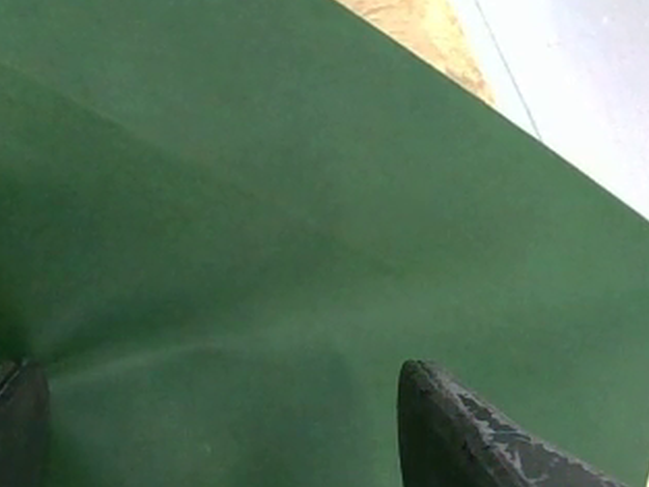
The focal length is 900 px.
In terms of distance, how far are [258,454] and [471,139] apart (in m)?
0.083

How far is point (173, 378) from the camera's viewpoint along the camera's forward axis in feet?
0.550

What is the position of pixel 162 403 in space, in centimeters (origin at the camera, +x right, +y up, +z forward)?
(-3.1, -3.0, 16.7)

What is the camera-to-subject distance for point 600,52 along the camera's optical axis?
1.038 ft

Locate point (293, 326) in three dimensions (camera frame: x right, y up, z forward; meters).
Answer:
(-0.007, -0.017, 0.180)

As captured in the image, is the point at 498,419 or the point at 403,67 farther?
the point at 403,67

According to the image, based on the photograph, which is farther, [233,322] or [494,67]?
[494,67]

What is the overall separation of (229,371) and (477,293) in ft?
0.206

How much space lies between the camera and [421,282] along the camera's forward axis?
196 mm

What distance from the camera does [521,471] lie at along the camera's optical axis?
0.097 meters

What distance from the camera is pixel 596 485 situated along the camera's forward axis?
3.72 inches

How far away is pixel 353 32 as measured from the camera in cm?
18.6

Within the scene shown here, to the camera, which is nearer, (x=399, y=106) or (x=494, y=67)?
(x=399, y=106)

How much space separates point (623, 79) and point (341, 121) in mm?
170

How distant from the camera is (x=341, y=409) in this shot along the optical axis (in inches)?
7.27

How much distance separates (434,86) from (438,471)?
4.02 inches

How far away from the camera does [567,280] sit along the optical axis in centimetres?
21.8

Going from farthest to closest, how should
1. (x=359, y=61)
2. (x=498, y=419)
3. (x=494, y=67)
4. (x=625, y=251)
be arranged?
(x=494, y=67)
(x=625, y=251)
(x=359, y=61)
(x=498, y=419)

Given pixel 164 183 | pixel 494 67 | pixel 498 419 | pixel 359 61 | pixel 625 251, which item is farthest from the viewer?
pixel 494 67

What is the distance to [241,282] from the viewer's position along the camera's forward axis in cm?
17.3

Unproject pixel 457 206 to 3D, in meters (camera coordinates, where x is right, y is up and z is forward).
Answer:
(0.029, 0.008, 0.200)

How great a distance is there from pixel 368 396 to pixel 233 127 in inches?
2.47

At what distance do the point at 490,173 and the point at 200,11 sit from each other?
0.077 meters
